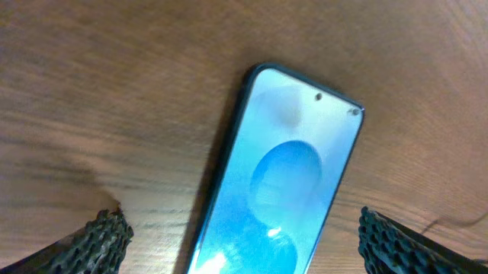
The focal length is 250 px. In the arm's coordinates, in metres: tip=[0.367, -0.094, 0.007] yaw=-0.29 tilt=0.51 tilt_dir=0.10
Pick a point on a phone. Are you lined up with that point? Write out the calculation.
Phone: pixel (293, 132)
Where the gripper would land: (228, 208)
Offset right in the picture: about 0.031 m
Offset up in the picture: about 0.031 m
Picture right, in the arm's axes = (cos(yaw), sin(yaw)) = (cos(-0.29), sin(-0.29)) = (0.958, -0.286)
Picture up, in the arm's axes = (-sin(yaw), cos(yaw)) = (0.286, 0.958)
Move = offset right * picture right + offset up * picture up = 0.031 * (0.958, -0.286) + 0.031 * (0.286, 0.958) = (0.039, 0.021) m
Goal = tip + move = (0.367, -0.094) + (0.039, 0.021) = (0.406, -0.073) m
Distance to move = sqrt(0.039^2 + 0.021^2) = 0.044 m
Lined up (within 0.02 m)? 0.044 >= 0.02, so no
